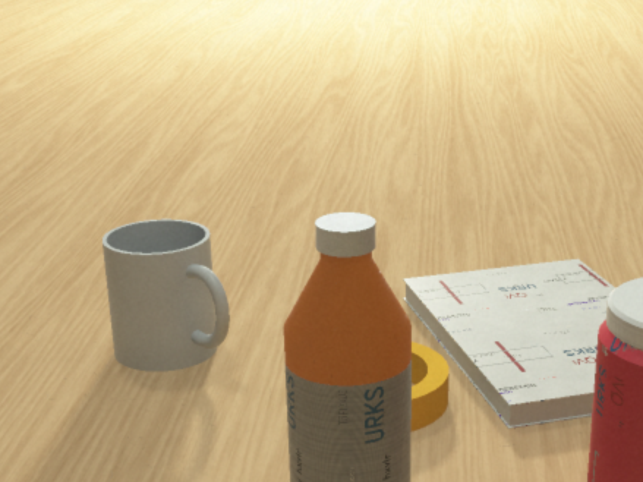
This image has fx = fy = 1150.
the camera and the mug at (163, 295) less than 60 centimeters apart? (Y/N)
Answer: N
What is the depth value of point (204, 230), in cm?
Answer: It's about 85.6 centimeters away.
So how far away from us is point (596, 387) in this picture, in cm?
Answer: That's 58.8 centimeters.
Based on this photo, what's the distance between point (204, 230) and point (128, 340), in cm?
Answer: About 9.8 centimeters, straight-line.
